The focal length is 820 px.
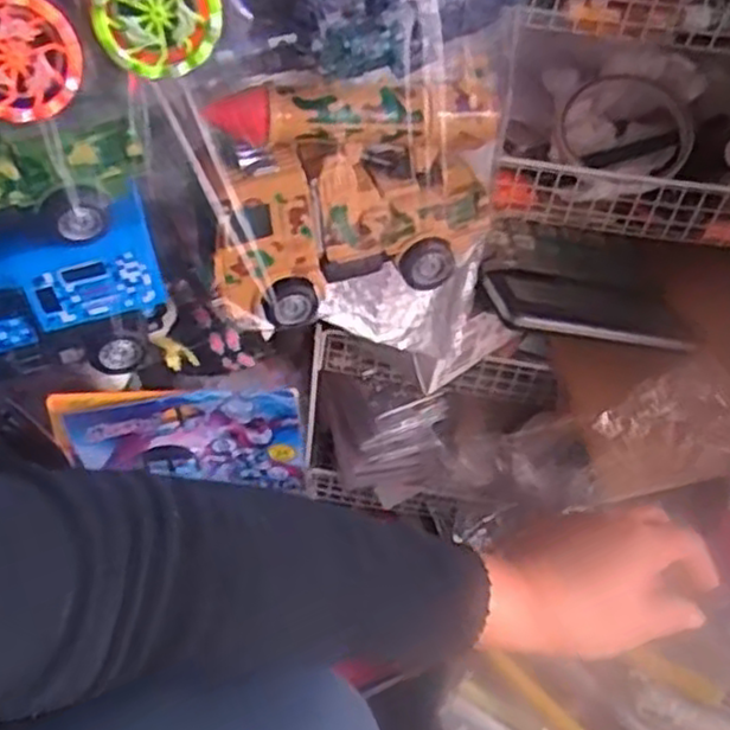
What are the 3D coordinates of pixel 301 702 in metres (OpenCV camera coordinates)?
(-0.031, 0.161, 0.393)

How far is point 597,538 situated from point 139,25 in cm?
34.2

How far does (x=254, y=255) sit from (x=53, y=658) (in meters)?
0.21

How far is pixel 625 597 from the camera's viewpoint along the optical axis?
0.43 meters

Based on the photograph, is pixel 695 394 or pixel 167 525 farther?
pixel 695 394

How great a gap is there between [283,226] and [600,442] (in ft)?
0.81

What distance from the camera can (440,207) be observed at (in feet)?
1.38

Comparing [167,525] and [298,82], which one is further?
[298,82]

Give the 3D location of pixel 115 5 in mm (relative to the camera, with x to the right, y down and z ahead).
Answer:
(-82, -119, 266)

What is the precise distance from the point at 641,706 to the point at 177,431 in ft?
1.08

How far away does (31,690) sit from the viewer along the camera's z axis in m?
0.27

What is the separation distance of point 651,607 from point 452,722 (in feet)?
0.58

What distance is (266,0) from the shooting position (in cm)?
32.3

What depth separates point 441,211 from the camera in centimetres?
42.1

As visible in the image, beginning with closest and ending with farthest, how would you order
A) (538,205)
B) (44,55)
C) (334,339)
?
1. (44,55)
2. (538,205)
3. (334,339)

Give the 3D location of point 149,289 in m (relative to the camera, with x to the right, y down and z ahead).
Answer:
(-0.105, -0.037, 0.395)

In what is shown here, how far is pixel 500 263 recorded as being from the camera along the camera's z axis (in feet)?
1.76

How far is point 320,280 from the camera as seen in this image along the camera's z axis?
0.43 meters

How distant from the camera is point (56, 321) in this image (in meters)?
0.39

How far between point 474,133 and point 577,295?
0.15 meters

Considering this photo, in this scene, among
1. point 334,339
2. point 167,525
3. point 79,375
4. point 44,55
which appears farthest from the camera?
point 334,339

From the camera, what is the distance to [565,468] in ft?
1.79

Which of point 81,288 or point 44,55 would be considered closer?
point 44,55
